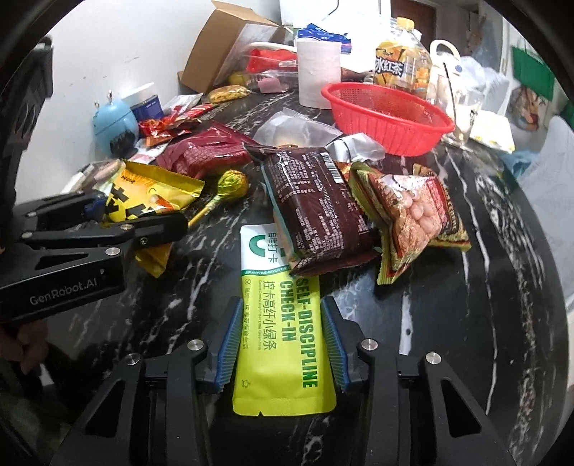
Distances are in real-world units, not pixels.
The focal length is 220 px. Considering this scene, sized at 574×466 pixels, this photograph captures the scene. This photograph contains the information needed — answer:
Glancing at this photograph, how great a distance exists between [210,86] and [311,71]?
11.64 inches

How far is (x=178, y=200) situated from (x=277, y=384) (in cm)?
12.0

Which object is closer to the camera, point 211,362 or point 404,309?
point 211,362

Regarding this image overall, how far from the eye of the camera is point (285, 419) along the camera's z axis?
9.1 centimetres

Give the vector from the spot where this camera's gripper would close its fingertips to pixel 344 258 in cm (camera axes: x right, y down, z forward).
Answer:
(3.6, -2.8, 0.1)

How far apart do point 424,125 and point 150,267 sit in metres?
0.264

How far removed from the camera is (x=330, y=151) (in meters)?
0.186

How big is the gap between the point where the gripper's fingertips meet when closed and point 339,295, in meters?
0.035

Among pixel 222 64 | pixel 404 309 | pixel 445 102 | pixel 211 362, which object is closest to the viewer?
pixel 211 362

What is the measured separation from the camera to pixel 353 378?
0.212 ft

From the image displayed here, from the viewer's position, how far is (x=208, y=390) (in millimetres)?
64

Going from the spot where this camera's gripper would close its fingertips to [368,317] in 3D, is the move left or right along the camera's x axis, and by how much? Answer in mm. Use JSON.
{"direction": "right", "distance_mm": 51}

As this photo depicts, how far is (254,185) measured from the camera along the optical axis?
206 mm

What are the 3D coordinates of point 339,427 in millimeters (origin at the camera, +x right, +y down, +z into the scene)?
(30, 97, 85)

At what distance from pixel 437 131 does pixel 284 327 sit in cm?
22.8

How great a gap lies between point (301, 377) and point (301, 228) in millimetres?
79

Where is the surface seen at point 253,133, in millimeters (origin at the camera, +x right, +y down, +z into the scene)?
(-41, -156, 280)

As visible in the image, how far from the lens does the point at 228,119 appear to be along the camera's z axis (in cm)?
33.0

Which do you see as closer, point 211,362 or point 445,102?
point 211,362

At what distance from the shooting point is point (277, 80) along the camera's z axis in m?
0.383

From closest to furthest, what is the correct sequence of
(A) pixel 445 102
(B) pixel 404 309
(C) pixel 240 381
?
(C) pixel 240 381 → (B) pixel 404 309 → (A) pixel 445 102

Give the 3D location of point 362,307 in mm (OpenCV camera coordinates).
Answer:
(50, 39, 127)

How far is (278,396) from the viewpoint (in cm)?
9.2

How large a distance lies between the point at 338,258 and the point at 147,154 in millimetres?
323

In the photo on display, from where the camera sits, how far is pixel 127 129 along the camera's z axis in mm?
267

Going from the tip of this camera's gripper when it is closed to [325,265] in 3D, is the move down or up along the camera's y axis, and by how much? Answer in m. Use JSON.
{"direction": "up", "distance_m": 0.025}

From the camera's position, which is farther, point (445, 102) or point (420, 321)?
point (445, 102)
